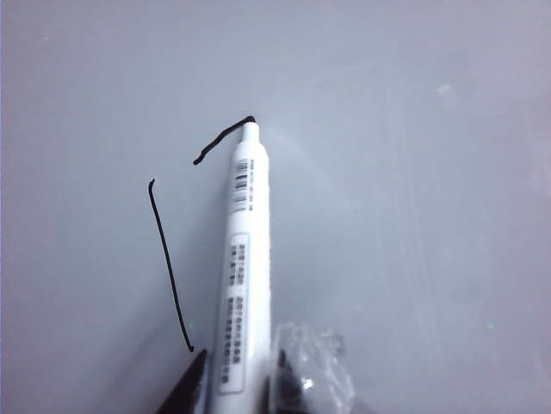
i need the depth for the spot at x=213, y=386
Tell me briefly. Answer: The camera sees the spot at x=213, y=386 at a depth of 84 mm.
